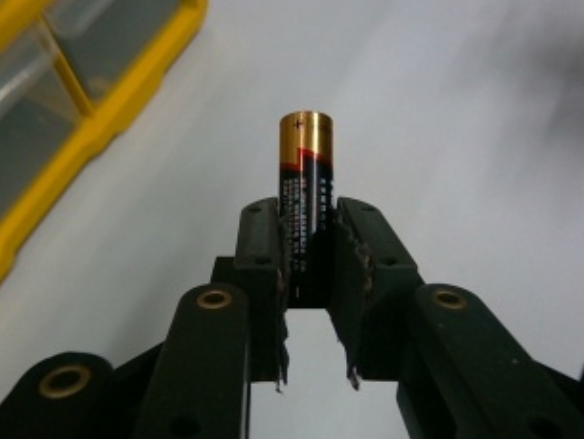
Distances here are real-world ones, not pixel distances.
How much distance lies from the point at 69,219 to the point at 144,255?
0.06 m

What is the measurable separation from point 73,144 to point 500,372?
0.911 ft

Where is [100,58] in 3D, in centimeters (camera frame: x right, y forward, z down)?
(-12.0, 25.3, -10.1)

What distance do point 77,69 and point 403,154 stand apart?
225 mm

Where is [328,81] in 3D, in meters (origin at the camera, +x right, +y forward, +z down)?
(0.028, 0.332, -0.109)

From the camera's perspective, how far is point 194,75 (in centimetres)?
32.3

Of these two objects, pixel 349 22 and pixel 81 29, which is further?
pixel 349 22

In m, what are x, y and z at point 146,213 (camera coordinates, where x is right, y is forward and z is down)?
(-0.098, 0.275, -0.004)

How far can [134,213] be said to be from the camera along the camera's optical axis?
274mm

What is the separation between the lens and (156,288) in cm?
25.6

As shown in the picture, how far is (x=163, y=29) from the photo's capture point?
11.89 inches

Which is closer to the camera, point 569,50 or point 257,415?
point 257,415

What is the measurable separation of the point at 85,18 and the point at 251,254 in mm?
206

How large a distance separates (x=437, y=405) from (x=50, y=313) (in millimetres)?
250

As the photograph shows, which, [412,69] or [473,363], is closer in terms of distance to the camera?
[473,363]

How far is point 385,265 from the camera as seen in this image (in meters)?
0.07

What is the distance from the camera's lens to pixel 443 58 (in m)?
0.35

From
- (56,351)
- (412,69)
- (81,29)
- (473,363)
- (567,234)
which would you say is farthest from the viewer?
(412,69)

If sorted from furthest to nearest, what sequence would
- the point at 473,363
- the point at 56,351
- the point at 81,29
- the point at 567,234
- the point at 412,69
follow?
the point at 412,69, the point at 567,234, the point at 56,351, the point at 81,29, the point at 473,363

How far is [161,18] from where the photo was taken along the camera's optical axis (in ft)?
0.97

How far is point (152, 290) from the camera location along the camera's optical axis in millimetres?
256

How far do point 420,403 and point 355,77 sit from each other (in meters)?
0.30

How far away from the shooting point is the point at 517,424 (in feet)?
0.15
